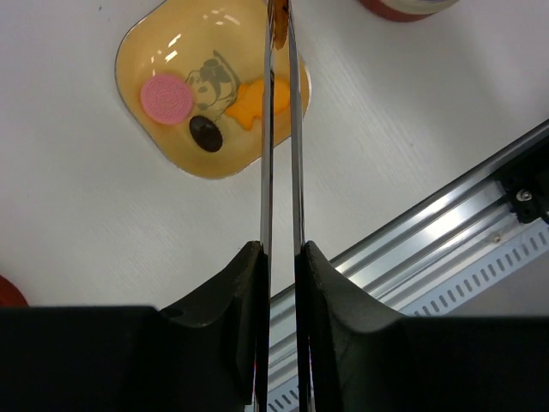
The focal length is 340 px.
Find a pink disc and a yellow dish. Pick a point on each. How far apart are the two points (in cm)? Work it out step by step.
Pink disc: pixel (166, 96), depth ~ 29.5 cm
Yellow dish: pixel (207, 42), depth ~ 29.9 cm
Difference across the image ~ 6.1 cm
Depth difference = 29.9 - 29.5 = 0.4 cm
Straight-line distance = sqrt(difference across the image**2 + depth difference**2) = sqrt(6.1**2 + 0.4**2) = 6.1 cm
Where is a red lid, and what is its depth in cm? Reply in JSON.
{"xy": [10, 295], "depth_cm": 33.7}
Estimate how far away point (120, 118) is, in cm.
31.3
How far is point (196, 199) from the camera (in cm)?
33.6
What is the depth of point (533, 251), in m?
0.374
